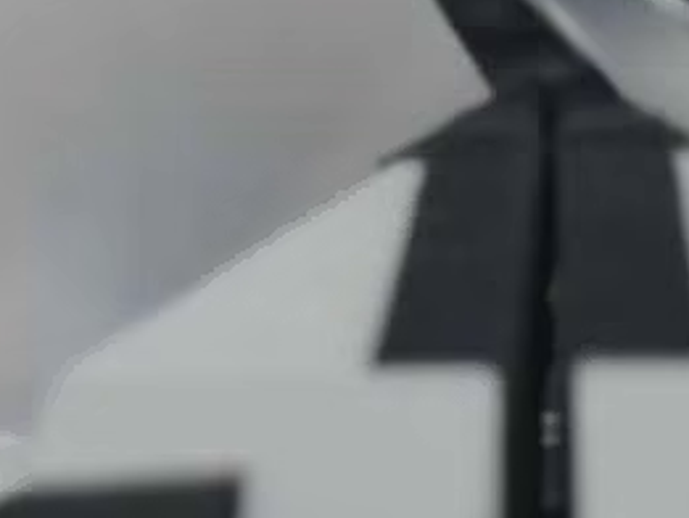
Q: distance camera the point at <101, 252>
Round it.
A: Roughly 93 centimeters from the viewpoint.
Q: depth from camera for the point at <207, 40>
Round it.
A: The point at <207, 40> sits about 86 centimeters away.
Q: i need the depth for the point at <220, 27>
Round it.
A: Roughly 85 centimeters.
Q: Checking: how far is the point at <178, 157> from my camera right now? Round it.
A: The camera is 89 centimeters from the point at <178, 157>.
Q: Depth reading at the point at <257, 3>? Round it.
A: Approximately 84 centimeters.
